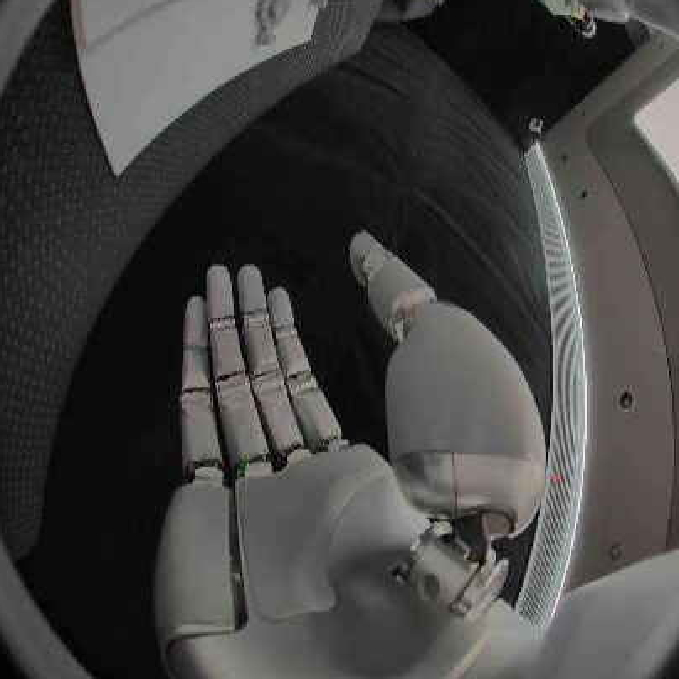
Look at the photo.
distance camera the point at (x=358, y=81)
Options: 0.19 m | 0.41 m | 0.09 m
0.41 m
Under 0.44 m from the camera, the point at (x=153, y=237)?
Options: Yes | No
Yes
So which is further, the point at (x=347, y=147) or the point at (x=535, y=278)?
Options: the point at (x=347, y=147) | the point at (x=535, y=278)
the point at (x=535, y=278)
